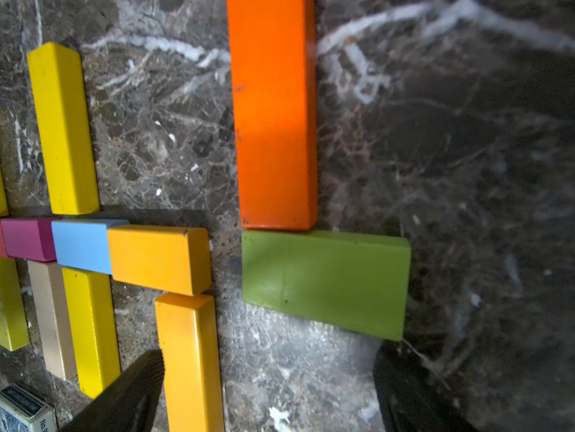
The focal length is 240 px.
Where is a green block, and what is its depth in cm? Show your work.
Position in the image: (325, 284)
Edges: (242, 273), (407, 290)
Apparent size = sqrt((407 - 242)^2 + (290 - 273)^2) = 166 px
Real size ≈ 6.0 cm
Distance = focal length * real size / apparent size = 240 * 6.0 / 166 = 8.7 cm
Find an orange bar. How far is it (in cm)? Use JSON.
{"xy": [274, 110], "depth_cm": 8.7}
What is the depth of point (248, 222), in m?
0.099
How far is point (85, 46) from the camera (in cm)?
14.5
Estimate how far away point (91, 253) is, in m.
0.147
